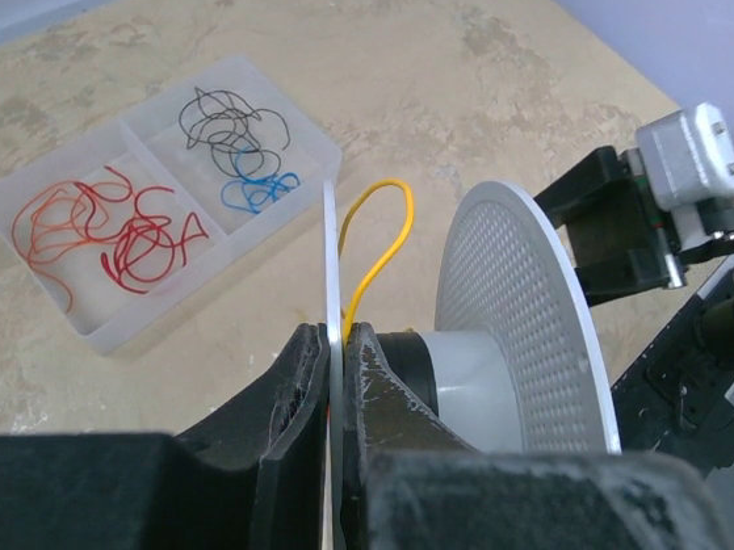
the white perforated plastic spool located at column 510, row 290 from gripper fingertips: 6.4 cm.
